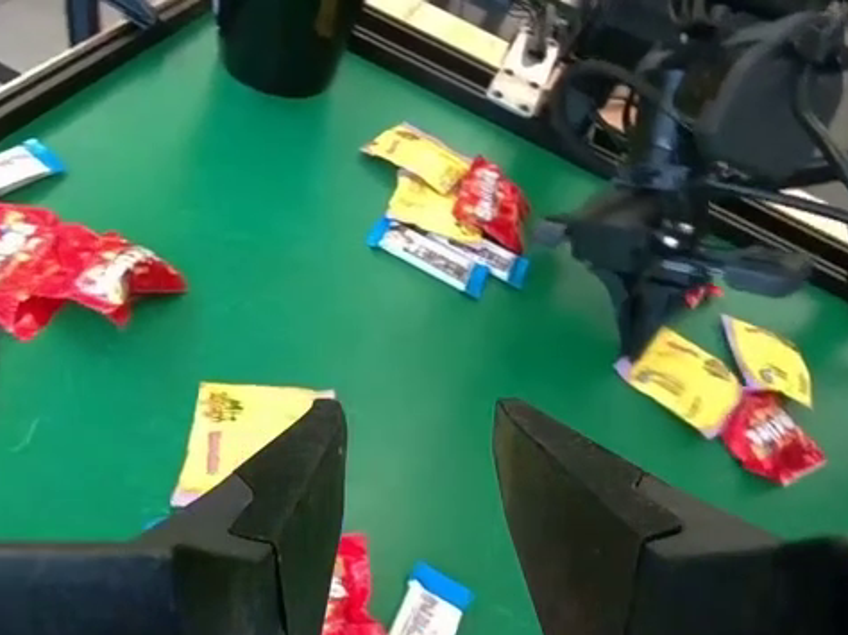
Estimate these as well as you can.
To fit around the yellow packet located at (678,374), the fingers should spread 0.07 meters.
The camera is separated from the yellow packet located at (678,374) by 0.44 meters.
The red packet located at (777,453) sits 0.42 meters from the camera.
